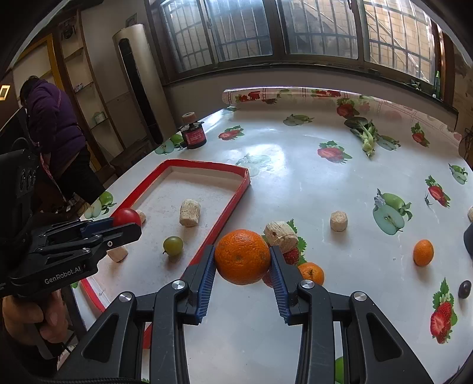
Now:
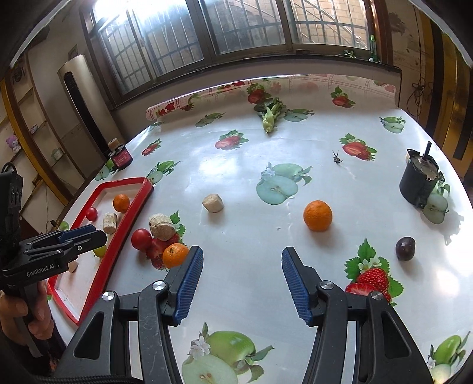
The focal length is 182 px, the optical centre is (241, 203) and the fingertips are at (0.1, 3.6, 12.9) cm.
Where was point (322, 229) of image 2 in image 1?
[424, 265]
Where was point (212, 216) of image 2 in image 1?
[336, 235]
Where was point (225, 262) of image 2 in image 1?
[352, 285]
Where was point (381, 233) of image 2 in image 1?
[452, 274]
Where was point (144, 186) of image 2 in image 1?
[246, 179]
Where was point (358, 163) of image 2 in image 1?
[439, 208]
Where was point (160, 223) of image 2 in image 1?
[289, 234]
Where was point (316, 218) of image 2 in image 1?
[427, 255]
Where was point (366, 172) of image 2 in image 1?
[445, 217]
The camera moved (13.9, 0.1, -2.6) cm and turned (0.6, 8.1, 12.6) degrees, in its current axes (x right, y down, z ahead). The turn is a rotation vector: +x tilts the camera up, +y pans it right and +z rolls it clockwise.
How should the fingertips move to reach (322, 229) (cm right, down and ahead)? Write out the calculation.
Same point in image 1: (424, 265)
Lens distortion: too large to triangulate
Depth by eye ≈ 19.4 cm
Right of the camera ≈ 9.4 cm
Down from the camera ≈ 3.0 cm
Offset = (right, down, depth) − fingertips = (9.4, 3.0, 19.4) − (0.1, 3.6, 12.9) = (9.3, -0.6, 6.5) cm
Between the fingers? no
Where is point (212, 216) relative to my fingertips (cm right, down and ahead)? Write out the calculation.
Same point in image 1: (336, 235)
Lens distortion: too large to triangulate
Depth by eye ≈ 25.3 cm
Right of the camera = (x − centre x) × depth / focal length = (212 − 241) × 25.3 / 182 = -4.0 cm
Down from the camera = (y − centre y) × depth / focal length = (216 − 203) × 25.3 / 182 = 1.8 cm
Offset = (right, down, depth) − fingertips = (-4.0, 1.8, 25.3) − (0.1, 3.6, 12.9) = (-4.1, -1.8, 12.4) cm
Between the fingers? no
